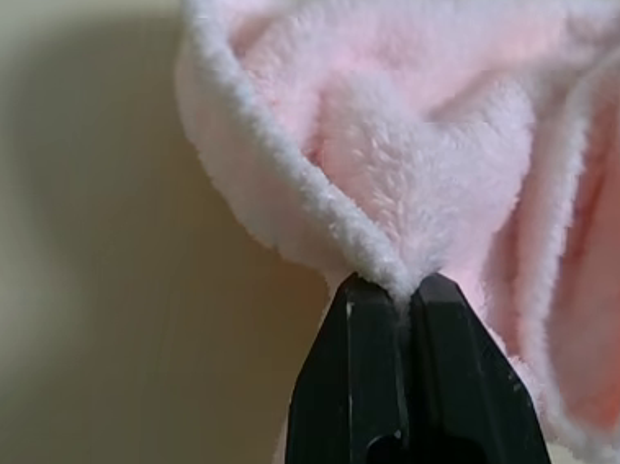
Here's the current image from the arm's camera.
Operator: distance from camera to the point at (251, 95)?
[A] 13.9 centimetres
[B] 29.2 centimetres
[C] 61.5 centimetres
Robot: A
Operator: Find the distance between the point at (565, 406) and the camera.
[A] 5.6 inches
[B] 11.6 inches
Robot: A
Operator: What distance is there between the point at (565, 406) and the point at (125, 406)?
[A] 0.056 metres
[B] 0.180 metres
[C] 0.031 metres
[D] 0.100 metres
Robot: D
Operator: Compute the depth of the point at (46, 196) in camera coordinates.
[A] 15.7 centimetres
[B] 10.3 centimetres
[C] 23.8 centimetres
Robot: A
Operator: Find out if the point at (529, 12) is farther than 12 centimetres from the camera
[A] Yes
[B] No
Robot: A
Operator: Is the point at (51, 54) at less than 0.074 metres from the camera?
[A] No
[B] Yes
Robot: A
